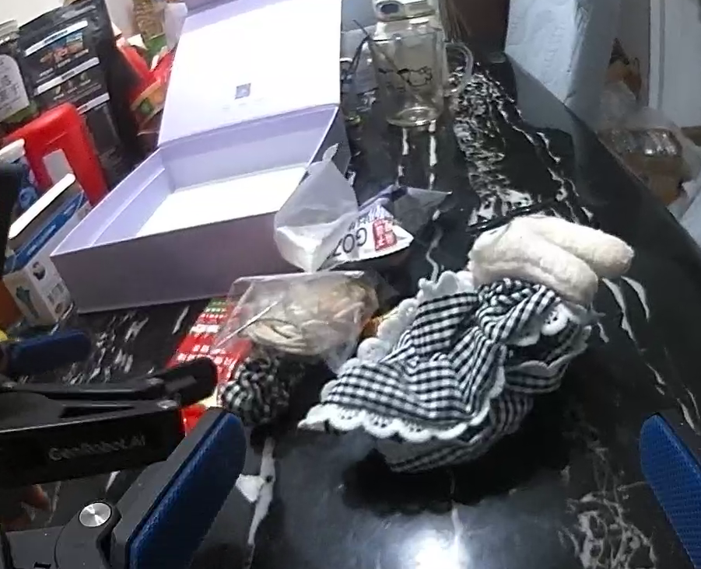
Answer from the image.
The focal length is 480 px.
Operator: What's the distance from my viewpoint to the doll near 475,353?
[a] 26.8 cm
[b] 17.1 cm
Robot: b
Operator: How far is the spot at pixel 531,360 from the doll near 475,353 in centimeters?
Robot: 2.1 cm
Operator: Say whether the spot at pixel 617,260 sits closer to the lens than the spot at pixel 305,328 does.
[a] No
[b] Yes
Robot: b
Operator: In this picture, how far from the camera is the spot at pixel 427,96?
[a] 52.1 cm
[b] 428.7 cm
[c] 212.3 cm
[d] 105.1 cm
Robot: a
Operator: Depth reading at the spot at pixel 85,452?
[a] 6.8 cm
[b] 25.9 cm
[c] 13.2 cm
Robot: c
